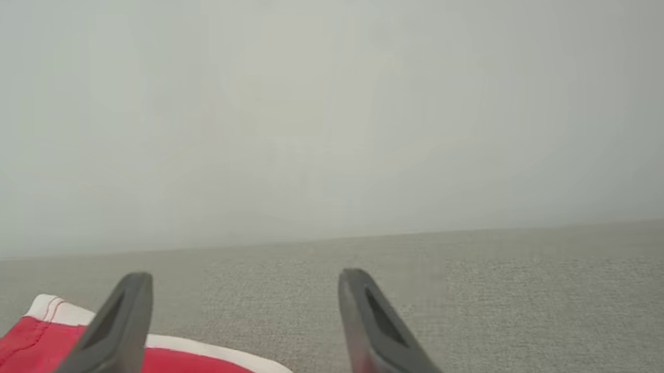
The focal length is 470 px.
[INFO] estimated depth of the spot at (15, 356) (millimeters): 223
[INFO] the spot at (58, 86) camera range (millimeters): 532
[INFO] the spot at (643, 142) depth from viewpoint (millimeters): 472
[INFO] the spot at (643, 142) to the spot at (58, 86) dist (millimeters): 604
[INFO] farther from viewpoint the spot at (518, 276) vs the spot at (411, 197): spot at (411, 197)
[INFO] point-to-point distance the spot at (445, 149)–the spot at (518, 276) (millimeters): 208
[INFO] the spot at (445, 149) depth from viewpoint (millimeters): 500
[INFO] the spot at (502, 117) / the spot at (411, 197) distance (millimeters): 113
